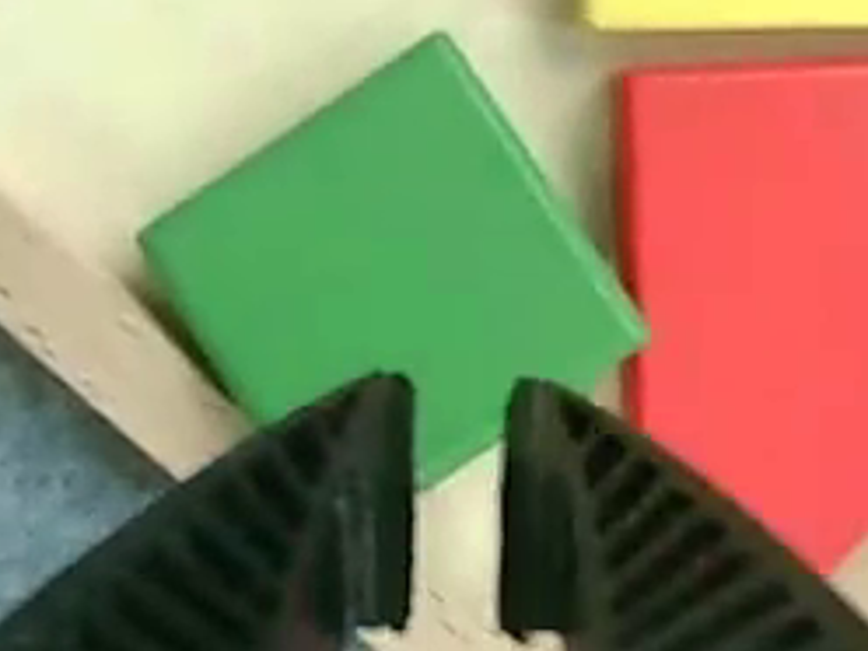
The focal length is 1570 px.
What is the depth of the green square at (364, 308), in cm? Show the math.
True span ~ 3.6 cm
Endpoints: (232, 397), (549, 184)
Span in pixels = sqrt((549 - 232)**2 + (397 - 184)**2) = 382 px
Depth = focal length * true span / span in pixels = 1570 * 3.6 / 382 = 14.8 cm
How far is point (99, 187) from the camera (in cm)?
15.5
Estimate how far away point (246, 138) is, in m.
0.156
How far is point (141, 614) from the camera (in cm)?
9.5
